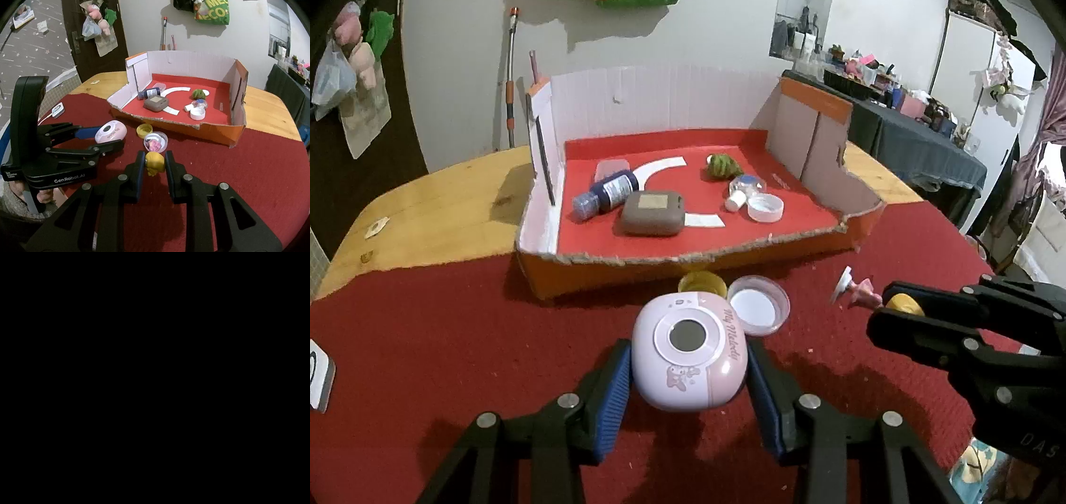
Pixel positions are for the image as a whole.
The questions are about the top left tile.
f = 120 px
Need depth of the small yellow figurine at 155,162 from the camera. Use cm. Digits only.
10.4
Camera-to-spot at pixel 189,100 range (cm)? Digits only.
29.3
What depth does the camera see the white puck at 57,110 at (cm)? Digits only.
34.8
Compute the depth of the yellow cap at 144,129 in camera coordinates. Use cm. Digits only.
23.4
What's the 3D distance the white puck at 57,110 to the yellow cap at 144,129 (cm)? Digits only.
37.3
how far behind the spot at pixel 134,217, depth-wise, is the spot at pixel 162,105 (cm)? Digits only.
13.8
